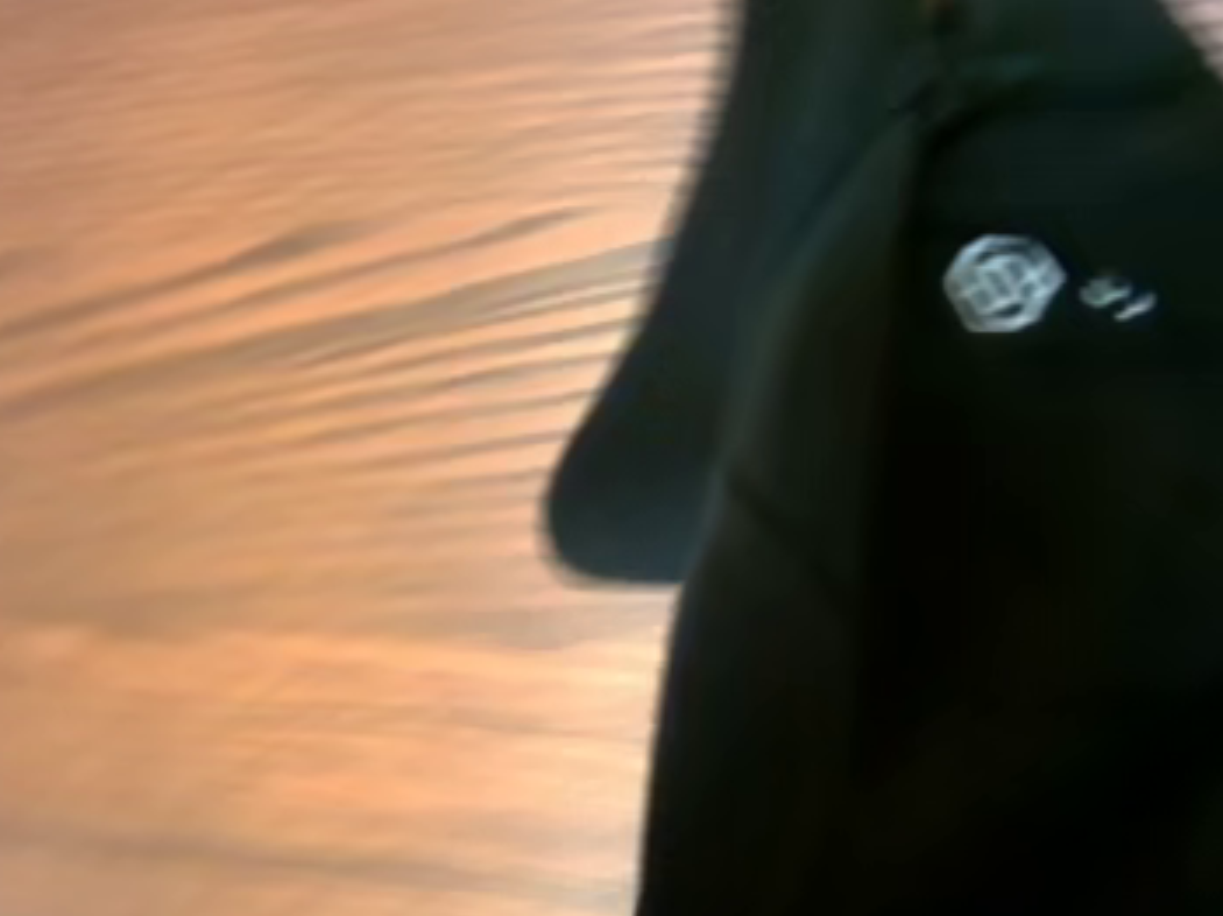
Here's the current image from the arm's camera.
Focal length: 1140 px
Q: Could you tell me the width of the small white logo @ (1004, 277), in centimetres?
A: About 2.8 centimetres.
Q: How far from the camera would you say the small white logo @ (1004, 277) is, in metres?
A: About 0.279 metres.
